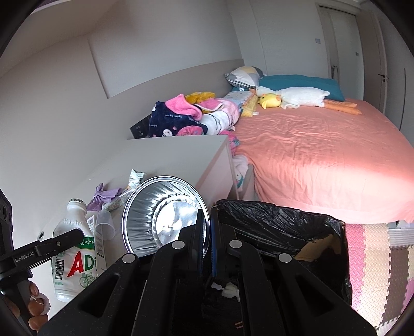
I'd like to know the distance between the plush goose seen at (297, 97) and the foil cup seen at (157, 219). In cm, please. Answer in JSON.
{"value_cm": 152.7}
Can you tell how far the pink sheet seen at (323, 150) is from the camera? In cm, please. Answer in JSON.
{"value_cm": 69.3}
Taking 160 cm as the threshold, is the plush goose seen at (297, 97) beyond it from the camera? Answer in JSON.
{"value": false}
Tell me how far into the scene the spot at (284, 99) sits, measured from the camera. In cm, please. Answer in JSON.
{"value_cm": 121.6}
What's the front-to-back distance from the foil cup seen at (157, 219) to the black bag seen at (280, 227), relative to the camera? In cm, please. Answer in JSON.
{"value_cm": 17.7}
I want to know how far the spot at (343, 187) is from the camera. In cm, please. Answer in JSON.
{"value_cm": 59.6}
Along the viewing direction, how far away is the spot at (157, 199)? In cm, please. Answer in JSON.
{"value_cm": 14.4}
